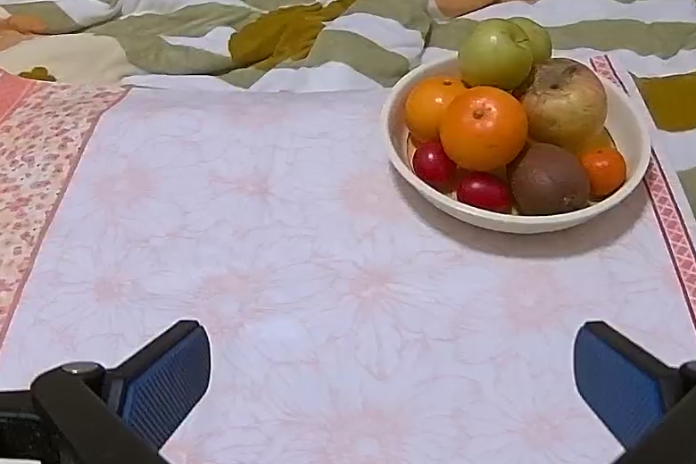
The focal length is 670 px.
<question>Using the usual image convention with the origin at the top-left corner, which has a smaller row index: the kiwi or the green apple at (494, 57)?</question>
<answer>the green apple</answer>
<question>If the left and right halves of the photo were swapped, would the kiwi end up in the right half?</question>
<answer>no</answer>
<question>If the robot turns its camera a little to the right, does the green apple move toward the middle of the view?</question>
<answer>yes</answer>
